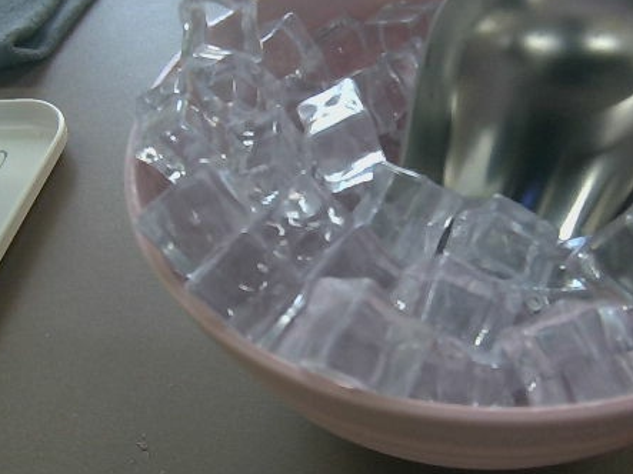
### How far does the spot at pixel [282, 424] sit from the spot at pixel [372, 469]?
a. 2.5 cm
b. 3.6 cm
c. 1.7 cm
b.

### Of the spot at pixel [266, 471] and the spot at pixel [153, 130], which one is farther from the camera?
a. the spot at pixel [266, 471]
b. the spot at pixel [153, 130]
a.

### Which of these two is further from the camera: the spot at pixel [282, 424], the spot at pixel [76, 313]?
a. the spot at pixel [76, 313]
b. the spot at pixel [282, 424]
a.

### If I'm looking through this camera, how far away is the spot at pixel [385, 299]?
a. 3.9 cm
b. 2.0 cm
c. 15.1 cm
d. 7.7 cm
c.

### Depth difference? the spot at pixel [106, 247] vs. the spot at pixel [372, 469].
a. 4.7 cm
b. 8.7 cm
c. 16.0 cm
b.

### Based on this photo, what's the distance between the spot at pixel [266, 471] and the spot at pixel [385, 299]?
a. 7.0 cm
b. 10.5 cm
b.

